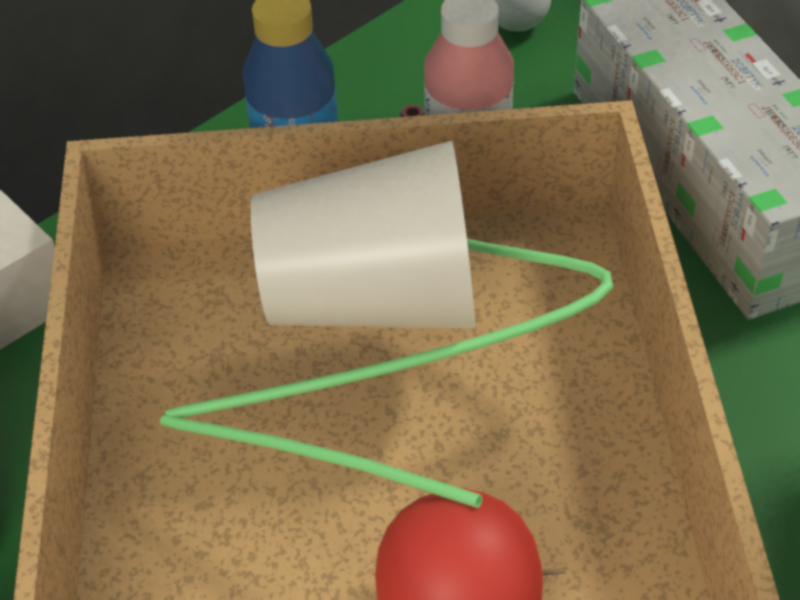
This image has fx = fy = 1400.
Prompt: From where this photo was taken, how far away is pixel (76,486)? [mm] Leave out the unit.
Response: 655

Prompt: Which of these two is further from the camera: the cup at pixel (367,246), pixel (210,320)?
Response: pixel (210,320)

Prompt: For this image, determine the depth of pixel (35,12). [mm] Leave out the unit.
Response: 1093

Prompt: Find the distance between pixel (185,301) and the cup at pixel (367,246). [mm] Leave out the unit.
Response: 170

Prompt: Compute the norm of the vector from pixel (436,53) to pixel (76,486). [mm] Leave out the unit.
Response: 293

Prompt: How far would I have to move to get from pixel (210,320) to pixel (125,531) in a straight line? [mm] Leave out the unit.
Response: 134

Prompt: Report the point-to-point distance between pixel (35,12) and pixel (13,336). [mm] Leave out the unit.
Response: 434

